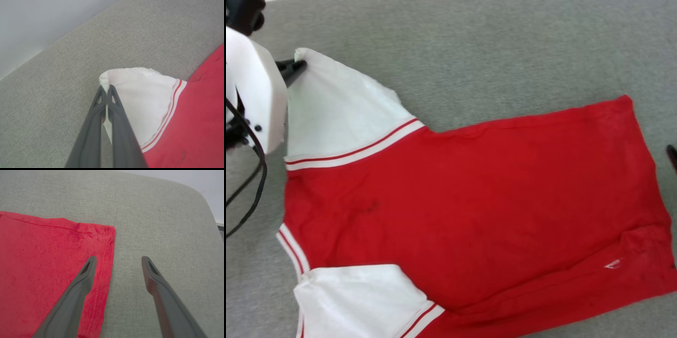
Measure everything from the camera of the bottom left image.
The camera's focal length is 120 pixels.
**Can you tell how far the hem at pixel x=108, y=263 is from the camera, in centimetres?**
17.9 cm from the camera.

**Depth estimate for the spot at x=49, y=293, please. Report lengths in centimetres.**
That's 15.7 cm.

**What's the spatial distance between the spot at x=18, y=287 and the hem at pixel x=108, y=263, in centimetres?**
Straight line: 12.8 cm.

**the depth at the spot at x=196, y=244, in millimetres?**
Somewhere near 221 mm.

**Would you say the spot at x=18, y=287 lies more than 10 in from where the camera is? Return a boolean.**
false

